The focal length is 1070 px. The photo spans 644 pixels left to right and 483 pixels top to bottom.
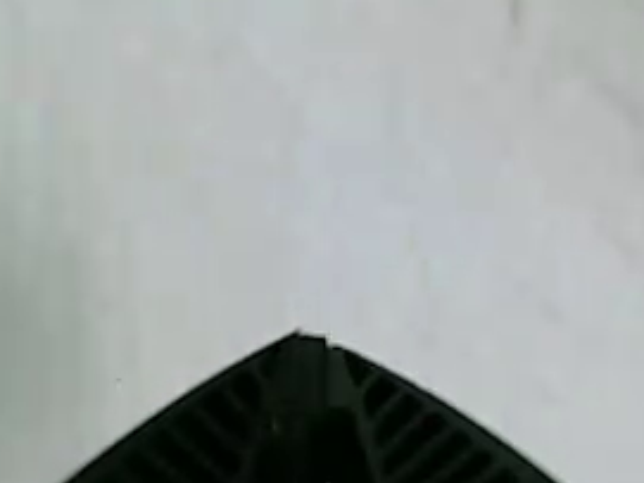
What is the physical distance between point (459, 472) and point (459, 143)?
157mm

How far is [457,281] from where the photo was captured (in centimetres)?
24.9

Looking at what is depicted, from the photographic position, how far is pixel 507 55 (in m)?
0.255

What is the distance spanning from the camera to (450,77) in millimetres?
257

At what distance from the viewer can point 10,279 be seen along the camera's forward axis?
0.271 m

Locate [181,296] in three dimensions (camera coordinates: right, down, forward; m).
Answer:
(-0.034, 0.013, 0.262)

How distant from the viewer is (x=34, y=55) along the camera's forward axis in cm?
28.0

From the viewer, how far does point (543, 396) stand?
9.47 inches

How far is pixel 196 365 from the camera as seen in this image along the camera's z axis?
25.8 centimetres

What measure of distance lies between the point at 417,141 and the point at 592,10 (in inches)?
2.06

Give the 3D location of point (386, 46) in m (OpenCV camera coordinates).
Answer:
(0.016, -0.048, 0.262)

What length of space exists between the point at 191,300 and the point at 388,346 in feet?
0.162

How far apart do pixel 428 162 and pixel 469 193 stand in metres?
0.012

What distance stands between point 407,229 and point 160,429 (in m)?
0.148

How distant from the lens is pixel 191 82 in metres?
0.270

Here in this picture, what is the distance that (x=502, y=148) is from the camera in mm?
252

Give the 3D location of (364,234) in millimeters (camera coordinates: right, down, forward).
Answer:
(10, -2, 255)

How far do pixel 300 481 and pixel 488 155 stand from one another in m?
0.145
